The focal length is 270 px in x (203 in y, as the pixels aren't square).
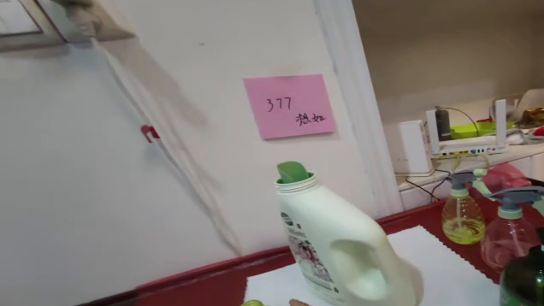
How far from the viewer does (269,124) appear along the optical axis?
1.756 ft

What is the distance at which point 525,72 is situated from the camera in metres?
0.894

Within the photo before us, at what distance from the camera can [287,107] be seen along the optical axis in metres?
0.527

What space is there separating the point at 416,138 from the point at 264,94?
0.341 m

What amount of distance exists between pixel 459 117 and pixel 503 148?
24.0cm

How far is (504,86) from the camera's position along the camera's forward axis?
89.2 centimetres

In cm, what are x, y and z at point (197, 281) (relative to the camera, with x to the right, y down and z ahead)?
(-15.6, 36.4, 61.2)

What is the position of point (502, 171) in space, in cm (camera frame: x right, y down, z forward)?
(57.1, 5.3, 54.5)

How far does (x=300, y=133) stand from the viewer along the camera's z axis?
21.03 inches

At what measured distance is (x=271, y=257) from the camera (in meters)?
0.604

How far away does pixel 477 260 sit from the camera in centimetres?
34.3

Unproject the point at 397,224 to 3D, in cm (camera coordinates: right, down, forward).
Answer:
(26.9, 20.8, 53.2)

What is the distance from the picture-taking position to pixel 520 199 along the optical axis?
274 millimetres

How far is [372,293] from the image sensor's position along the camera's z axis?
1.011 feet

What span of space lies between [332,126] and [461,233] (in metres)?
0.373

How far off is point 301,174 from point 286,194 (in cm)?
3.8
